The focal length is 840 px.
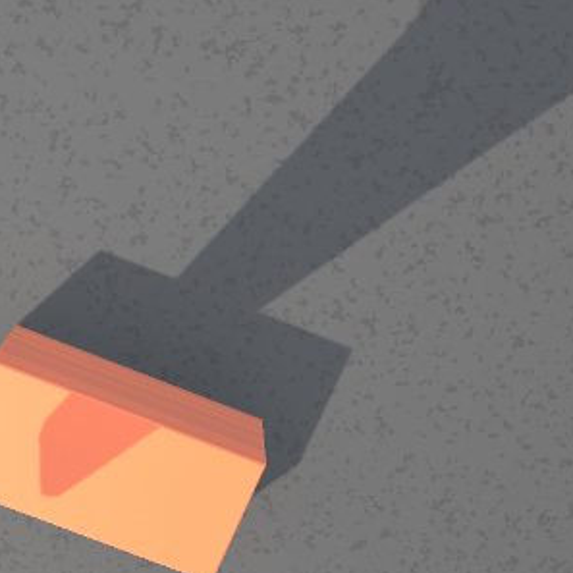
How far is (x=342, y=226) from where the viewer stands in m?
0.140

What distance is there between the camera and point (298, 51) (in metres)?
0.131

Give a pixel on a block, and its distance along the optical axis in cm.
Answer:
(110,454), 13.0 cm

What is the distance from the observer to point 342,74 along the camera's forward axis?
13.3 centimetres

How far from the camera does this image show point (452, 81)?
13.5 cm

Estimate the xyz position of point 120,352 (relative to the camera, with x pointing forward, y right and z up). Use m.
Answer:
(0.143, -0.029, -0.011)

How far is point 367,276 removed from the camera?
14.3 cm

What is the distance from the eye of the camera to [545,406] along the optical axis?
15.1cm

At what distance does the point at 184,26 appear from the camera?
0.423ft

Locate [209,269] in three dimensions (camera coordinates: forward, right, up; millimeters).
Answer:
(140, -13, 3)

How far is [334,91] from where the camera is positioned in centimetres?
13.4
